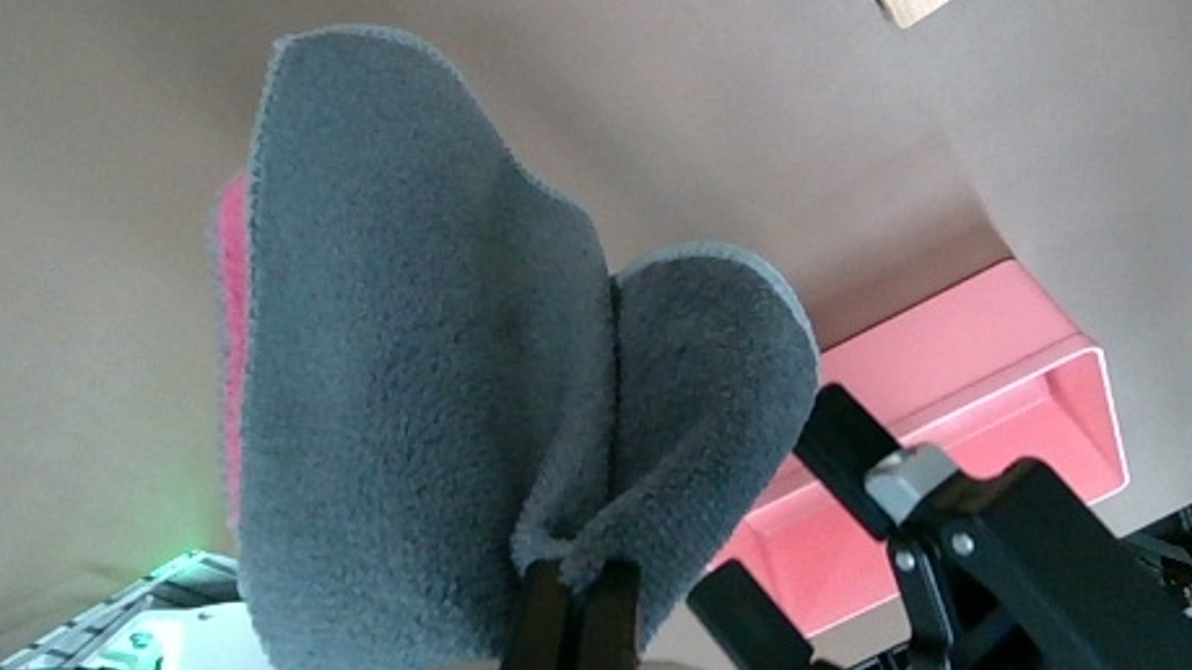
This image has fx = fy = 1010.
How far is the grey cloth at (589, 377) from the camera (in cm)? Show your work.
True size ≈ 9.8 cm
Edges: (249, 367), (815, 385)
Size in the image = √((815 − 249)² + (385 − 367)²) = 566 px
Depth = focal length × true size ÷ size in the image = 1010 × 9.8 ÷ 566 = 17.5 cm
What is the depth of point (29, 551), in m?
0.711
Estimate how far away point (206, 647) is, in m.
0.738
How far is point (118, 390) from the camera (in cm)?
62.4
